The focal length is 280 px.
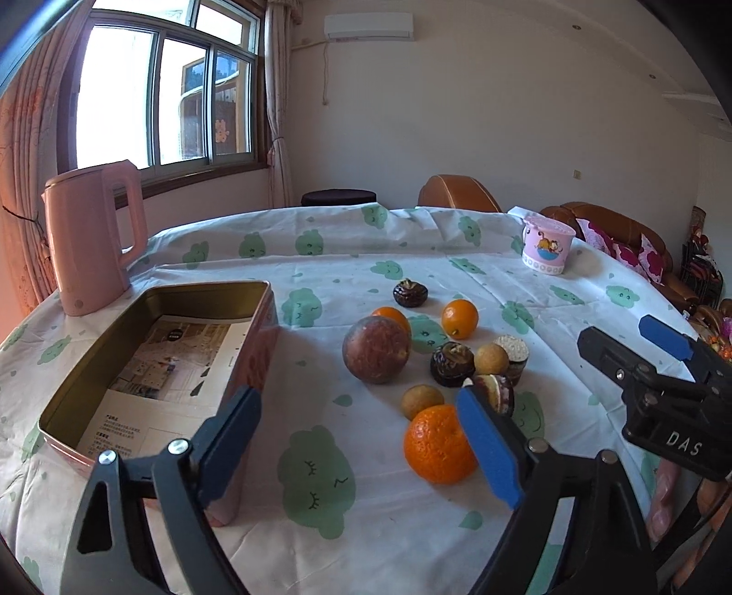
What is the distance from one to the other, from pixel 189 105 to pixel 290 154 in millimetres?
1212

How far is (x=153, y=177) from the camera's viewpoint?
3.330ft

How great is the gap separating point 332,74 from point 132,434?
2807 millimetres

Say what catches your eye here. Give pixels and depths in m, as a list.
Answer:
- tin [256, 321]: 0.198 m
- big orange [437, 446]: 0.124 m

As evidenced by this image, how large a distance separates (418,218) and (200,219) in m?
1.47

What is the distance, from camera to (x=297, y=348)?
236mm

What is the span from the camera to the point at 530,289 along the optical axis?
0.34 m

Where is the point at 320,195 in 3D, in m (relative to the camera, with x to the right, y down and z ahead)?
(-0.296, -0.941, 2.079)

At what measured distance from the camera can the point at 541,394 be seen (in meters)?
0.18

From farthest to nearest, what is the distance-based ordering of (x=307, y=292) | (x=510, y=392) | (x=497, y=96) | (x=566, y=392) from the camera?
(x=497, y=96) → (x=307, y=292) → (x=566, y=392) → (x=510, y=392)

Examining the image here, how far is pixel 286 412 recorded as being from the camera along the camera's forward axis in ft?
0.58

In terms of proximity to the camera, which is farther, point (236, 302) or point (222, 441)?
point (236, 302)

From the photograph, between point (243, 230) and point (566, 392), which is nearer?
point (566, 392)

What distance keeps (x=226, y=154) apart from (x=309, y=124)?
91.9 centimetres

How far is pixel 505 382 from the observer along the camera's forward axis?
0.16 metres

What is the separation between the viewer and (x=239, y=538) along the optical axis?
0.10 metres

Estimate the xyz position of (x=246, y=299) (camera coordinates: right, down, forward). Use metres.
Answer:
(-0.107, -0.013, 0.254)

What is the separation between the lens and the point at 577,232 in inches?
69.88
